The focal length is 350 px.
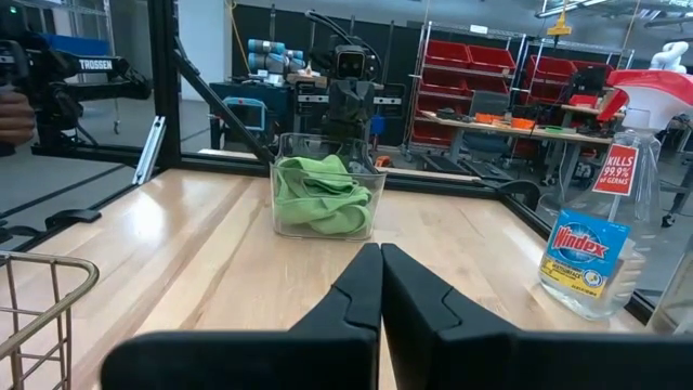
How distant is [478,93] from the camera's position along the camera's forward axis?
3.44 meters

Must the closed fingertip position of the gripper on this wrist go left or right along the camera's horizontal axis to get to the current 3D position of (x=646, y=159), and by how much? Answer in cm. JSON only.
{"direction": "right", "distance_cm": 28.7}

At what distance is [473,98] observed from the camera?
3452 millimetres

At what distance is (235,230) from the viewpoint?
51.0 centimetres

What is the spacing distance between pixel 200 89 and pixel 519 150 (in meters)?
3.86

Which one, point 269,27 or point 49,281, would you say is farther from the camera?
point 269,27

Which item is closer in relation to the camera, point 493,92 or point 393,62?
point 493,92

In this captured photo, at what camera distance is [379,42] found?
412.5 centimetres

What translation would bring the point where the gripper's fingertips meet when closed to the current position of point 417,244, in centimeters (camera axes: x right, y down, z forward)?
(9.5, 5.3, 42.2)

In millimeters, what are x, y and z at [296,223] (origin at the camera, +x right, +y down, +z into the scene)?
(-74, 39, 506)

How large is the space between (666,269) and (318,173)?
2.86 metres

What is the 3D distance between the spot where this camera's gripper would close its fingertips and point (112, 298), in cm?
34.9

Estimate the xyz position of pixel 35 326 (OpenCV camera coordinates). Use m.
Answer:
(-0.141, 0.058, 0.157)

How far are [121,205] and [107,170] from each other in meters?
0.22

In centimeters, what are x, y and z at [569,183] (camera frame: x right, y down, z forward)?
(217.8, -13.0, 342.6)

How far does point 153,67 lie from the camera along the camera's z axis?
66.4cm

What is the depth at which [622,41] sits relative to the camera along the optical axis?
3837 mm

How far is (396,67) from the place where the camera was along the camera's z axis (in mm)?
4123

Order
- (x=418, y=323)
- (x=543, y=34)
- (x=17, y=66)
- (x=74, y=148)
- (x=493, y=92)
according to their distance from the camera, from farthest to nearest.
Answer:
(x=543, y=34)
(x=493, y=92)
(x=74, y=148)
(x=17, y=66)
(x=418, y=323)

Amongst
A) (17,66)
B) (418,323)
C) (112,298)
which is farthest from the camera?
(17,66)

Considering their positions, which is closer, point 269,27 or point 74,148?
point 74,148

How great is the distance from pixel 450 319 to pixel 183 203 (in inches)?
23.21

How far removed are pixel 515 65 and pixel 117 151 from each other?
4.02m

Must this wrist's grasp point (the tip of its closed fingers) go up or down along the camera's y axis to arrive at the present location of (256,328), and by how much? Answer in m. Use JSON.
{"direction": "down", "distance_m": 0.106}

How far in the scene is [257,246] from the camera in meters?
0.47

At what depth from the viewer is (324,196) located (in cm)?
50.0

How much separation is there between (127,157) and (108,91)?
228mm
